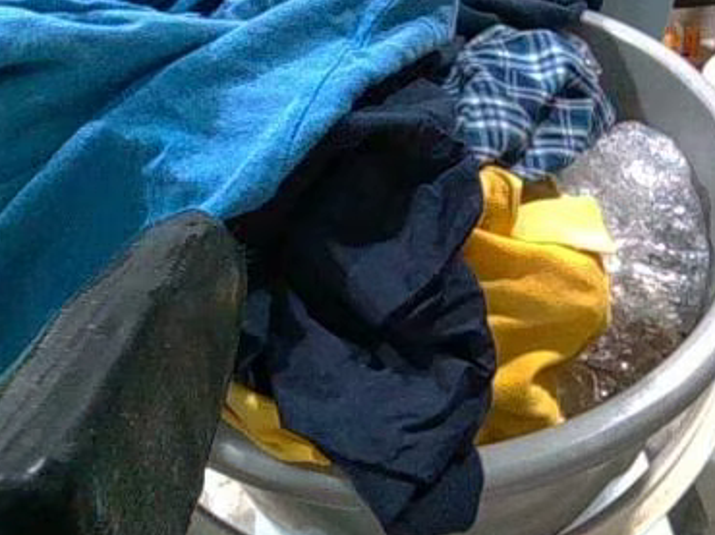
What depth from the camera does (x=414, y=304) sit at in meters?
0.25

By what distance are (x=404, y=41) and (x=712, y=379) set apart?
170 millimetres

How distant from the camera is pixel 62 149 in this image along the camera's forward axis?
0.840 ft

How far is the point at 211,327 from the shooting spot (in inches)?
3.70

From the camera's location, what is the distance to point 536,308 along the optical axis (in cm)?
28.6

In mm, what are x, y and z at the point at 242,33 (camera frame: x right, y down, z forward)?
(-38, -78, 262)

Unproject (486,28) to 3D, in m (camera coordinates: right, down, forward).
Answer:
(0.064, -0.119, 0.379)

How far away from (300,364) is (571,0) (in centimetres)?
28.7

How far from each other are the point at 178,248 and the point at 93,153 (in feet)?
0.59

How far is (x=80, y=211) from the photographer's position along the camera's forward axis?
0.26 metres

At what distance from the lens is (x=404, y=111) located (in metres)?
0.26

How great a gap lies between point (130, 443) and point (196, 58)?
20.6 cm

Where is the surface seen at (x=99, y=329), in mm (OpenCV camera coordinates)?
(-23, 6, 74)

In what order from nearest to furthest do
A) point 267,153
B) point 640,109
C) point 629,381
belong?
1. point 267,153
2. point 629,381
3. point 640,109

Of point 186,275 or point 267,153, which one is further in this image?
point 267,153

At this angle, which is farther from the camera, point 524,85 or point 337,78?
point 524,85

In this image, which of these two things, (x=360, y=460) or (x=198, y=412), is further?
(x=360, y=460)

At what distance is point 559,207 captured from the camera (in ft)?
1.08

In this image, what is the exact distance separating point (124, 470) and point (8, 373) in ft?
0.04

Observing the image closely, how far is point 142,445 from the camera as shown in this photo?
0.07m

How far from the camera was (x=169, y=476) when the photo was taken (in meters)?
0.08

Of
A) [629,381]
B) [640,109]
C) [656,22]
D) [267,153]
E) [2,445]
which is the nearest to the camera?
[2,445]

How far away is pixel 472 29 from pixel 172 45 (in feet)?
0.57
